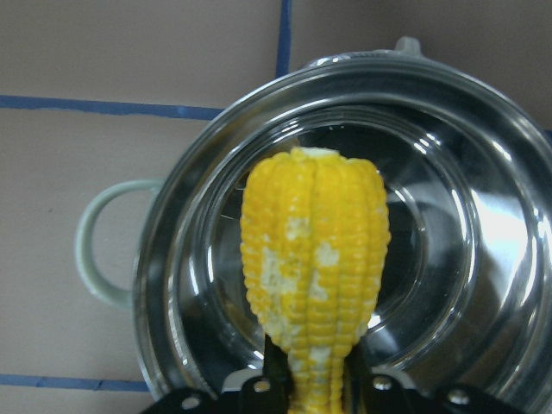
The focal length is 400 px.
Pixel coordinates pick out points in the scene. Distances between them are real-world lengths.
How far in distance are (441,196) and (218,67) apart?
7.78 inches

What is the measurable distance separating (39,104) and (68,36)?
0.195 feet

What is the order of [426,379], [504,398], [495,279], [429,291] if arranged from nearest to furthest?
1. [504,398]
2. [495,279]
3. [426,379]
4. [429,291]

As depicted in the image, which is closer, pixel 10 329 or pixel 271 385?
pixel 271 385

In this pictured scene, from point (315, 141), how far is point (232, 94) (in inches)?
3.96

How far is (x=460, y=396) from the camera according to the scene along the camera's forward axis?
0.10 meters

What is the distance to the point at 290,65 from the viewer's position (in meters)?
0.32

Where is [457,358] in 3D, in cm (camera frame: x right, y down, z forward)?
(11.9, 10.0, 26.6)

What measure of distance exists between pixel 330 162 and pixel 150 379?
0.507 feet

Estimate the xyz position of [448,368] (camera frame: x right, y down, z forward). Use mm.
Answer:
(114, 107, 268)

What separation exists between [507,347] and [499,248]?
0.195ft

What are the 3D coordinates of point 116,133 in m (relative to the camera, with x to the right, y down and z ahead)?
(-0.132, -0.062, 0.327)

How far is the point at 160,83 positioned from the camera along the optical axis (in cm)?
32.2

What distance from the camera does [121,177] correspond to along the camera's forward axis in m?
0.33

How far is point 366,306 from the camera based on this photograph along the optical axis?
131 millimetres

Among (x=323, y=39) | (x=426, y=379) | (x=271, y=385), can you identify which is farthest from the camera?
(x=323, y=39)

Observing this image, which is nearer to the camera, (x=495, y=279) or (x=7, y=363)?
(x=495, y=279)

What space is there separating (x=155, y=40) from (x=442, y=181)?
0.798 feet

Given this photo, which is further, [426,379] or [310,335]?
[426,379]

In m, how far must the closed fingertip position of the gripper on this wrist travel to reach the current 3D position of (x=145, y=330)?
0.09

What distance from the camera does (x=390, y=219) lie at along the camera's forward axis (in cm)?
30.6

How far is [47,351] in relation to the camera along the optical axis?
354mm

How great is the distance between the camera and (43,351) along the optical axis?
0.35 metres

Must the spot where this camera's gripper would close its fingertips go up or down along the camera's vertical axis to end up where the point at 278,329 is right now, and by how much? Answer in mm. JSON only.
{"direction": "up", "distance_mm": 18}

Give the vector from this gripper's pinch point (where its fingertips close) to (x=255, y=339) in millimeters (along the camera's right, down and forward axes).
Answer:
(-28, 32, 113)

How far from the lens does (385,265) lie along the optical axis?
1.000 feet

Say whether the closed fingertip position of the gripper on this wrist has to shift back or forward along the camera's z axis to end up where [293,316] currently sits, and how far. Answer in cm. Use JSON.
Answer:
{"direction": "back", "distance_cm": 3.5}
